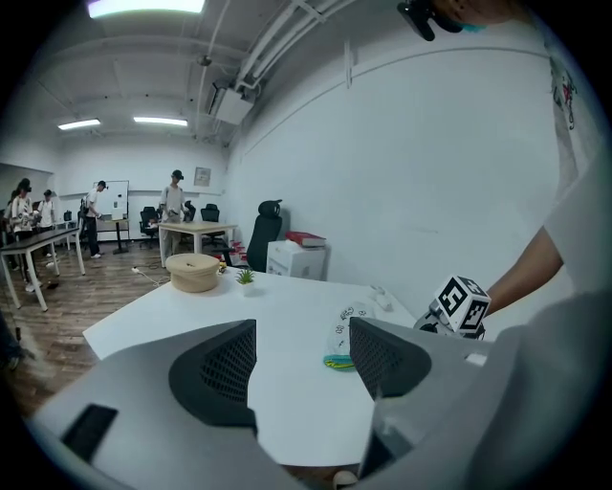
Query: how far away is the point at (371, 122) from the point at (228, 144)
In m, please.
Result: Around 4.904 m, point to point.
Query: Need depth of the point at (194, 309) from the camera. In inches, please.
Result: Depth: 13.2 in.
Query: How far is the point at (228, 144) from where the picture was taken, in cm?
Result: Depth: 374.4 cm.
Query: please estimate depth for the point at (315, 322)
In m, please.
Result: Depth: 0.382 m.
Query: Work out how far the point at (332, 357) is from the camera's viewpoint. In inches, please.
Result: Approximately 9.7 in.
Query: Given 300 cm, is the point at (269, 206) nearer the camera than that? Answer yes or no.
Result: yes
